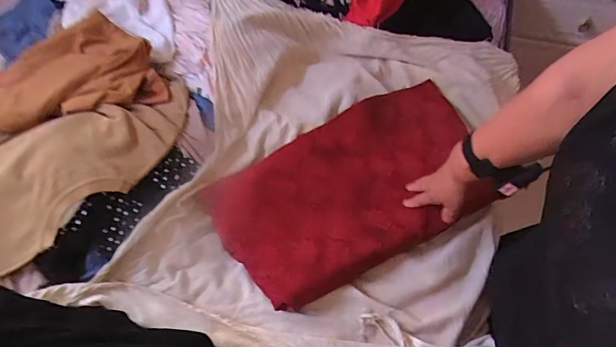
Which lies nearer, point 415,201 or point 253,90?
point 415,201

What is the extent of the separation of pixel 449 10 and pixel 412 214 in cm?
70.3

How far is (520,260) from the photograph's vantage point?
87.1 cm

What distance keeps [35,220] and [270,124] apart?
0.503m

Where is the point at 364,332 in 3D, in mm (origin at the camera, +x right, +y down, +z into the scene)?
(99, 282, 704)

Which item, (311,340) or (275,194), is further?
(275,194)

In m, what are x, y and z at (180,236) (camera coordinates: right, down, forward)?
(-0.249, 0.124, 0.781)

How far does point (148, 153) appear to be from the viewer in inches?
31.32

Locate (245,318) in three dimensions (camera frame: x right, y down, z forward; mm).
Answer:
(-114, 264, 724)

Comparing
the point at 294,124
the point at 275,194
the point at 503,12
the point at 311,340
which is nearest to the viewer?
the point at 311,340

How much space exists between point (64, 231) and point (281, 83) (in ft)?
1.989

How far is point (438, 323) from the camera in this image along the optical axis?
2.333 feet

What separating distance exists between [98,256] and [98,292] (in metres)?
0.065

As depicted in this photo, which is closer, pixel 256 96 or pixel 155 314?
pixel 155 314

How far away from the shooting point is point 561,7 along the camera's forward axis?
135.9 centimetres

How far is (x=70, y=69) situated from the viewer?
0.928 m

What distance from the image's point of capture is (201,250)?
788 millimetres

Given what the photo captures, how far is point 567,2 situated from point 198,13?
1.215 m

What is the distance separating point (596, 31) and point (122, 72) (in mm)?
1510

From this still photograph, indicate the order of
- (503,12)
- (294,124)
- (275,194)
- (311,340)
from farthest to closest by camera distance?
(503,12)
(294,124)
(275,194)
(311,340)

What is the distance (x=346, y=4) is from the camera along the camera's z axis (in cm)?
107.9

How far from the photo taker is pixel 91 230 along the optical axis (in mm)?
738

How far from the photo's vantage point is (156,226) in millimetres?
769
